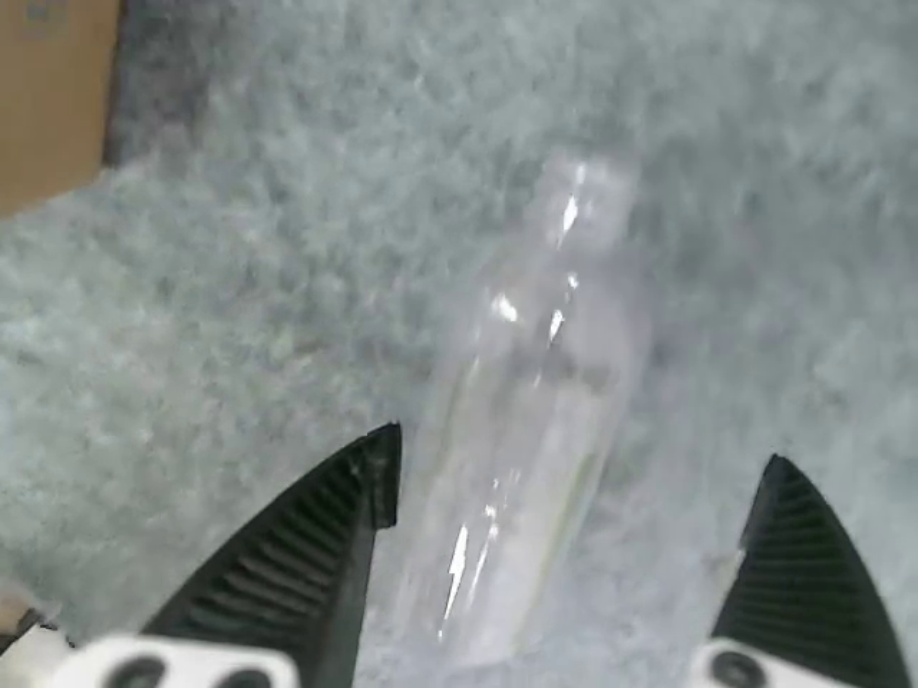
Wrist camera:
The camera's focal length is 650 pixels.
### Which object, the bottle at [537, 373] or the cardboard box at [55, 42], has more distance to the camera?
Of the bottle at [537, 373] and the cardboard box at [55, 42], the camera is farther from the bottle.

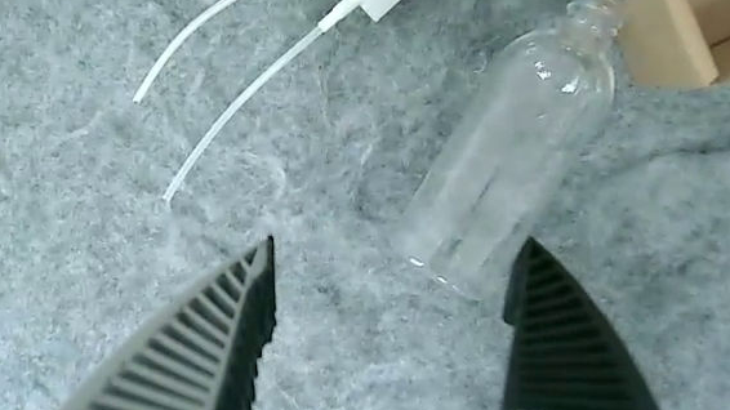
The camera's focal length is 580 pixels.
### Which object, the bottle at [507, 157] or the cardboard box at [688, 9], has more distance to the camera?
Of the bottle at [507, 157] and the cardboard box at [688, 9], the camera is farther from the bottle.

